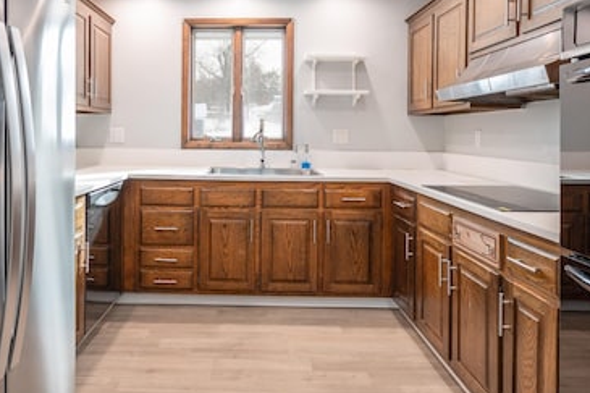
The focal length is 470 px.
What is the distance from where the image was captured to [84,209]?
2.41 meters

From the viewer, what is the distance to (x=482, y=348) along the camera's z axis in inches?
87.9

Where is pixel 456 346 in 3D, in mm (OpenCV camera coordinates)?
(759, 706, 2515)

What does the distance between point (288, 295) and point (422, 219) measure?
3.69 feet

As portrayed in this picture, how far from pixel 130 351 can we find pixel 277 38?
266 cm

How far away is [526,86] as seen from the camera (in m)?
1.98

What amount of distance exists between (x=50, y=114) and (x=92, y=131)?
2.65 m

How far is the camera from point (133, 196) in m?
3.27

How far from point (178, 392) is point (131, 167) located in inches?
78.1

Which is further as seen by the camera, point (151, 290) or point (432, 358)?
point (151, 290)

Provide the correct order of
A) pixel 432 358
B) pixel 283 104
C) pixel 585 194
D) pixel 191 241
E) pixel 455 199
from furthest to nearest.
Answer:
1. pixel 283 104
2. pixel 191 241
3. pixel 432 358
4. pixel 455 199
5. pixel 585 194

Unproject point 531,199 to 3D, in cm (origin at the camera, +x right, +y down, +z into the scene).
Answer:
(110, 0, 242)

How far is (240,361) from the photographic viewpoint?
2673mm

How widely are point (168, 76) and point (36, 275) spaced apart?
9.24 ft

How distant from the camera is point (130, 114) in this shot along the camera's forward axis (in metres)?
3.87

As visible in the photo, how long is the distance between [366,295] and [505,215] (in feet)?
5.52

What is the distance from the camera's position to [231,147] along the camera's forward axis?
3.96 m

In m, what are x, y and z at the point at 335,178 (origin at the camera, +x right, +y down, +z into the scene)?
(0.26, -0.14, 3.38)

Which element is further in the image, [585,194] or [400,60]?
[400,60]

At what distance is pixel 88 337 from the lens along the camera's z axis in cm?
275

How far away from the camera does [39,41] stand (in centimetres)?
128

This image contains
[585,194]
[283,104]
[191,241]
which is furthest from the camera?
[283,104]
